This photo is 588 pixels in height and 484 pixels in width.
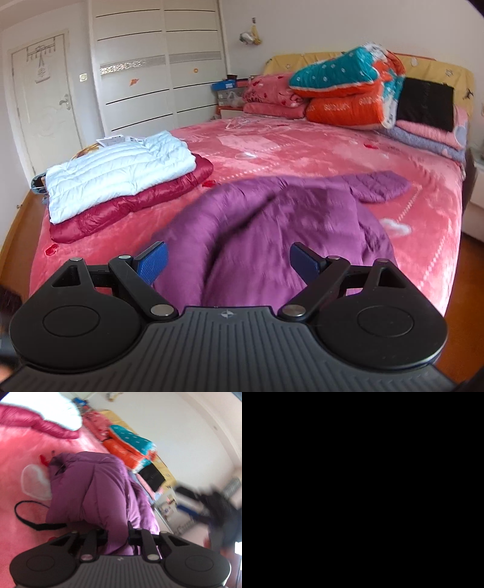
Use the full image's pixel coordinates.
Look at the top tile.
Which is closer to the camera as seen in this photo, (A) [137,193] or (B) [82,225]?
(B) [82,225]

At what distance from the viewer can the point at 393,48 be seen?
3.350 ft

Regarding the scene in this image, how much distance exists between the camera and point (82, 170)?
1.569 feet

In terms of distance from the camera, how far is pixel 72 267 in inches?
2.84

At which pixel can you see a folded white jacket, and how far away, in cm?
(118, 169), 49.5 cm

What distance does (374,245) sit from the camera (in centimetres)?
26.9

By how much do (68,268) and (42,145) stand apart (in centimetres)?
294.3

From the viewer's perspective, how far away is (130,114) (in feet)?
6.883

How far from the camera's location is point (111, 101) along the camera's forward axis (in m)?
1.918

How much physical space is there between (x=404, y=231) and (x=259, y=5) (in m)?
2.525

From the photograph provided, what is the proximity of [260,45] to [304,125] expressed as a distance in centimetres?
138.9

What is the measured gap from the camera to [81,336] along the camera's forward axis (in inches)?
1.54

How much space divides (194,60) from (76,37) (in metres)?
1.558

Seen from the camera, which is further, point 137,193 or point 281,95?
point 281,95

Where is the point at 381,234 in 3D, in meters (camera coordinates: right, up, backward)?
(0.226, -0.060, -0.282)

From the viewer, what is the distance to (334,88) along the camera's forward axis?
3.426 ft

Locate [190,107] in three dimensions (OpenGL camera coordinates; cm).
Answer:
(-48.8, 101.3, -247.3)

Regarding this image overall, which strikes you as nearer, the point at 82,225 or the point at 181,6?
the point at 82,225
